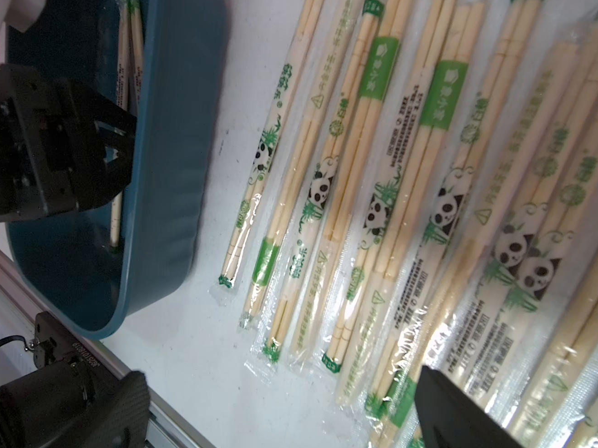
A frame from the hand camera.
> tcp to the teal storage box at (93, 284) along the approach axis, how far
That'd be 0.134 m.
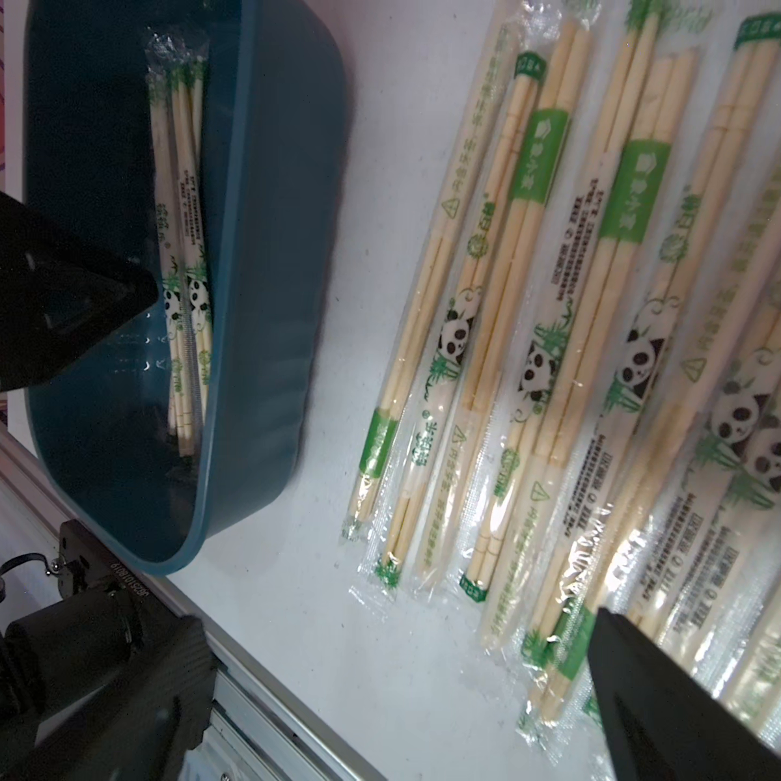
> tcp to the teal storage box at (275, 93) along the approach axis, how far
That'd be 0.115 m.
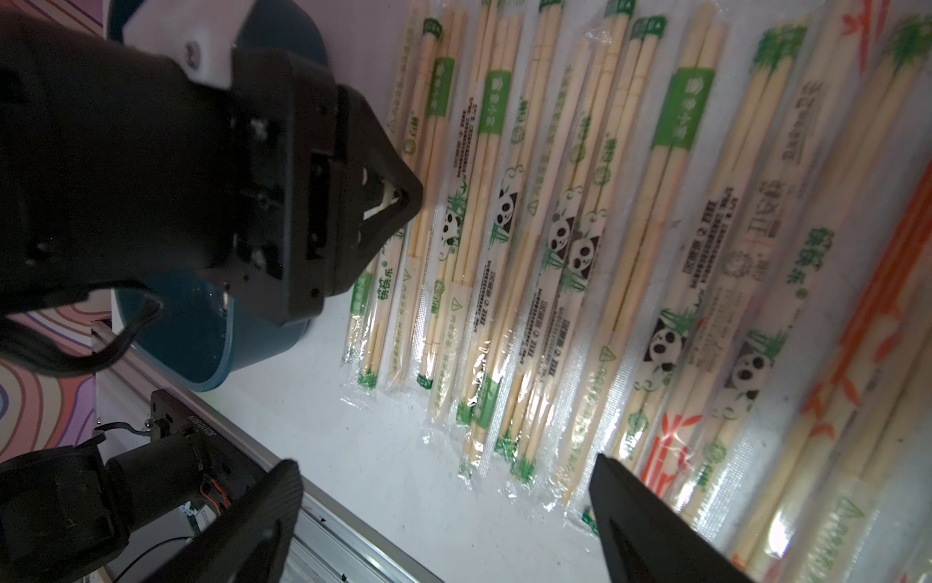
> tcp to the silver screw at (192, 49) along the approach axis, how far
That'd be 0.050 m.
